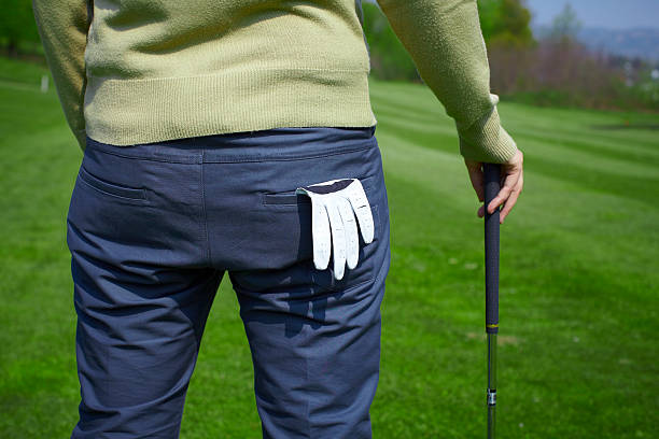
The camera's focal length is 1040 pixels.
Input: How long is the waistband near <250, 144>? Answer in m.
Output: 0.34
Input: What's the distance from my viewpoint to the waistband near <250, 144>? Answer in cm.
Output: 123
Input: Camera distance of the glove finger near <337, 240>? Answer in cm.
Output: 126
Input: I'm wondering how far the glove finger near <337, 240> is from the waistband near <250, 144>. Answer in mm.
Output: 158
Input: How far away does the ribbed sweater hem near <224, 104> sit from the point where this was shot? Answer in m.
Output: 1.22
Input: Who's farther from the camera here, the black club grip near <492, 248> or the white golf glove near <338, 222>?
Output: black club grip
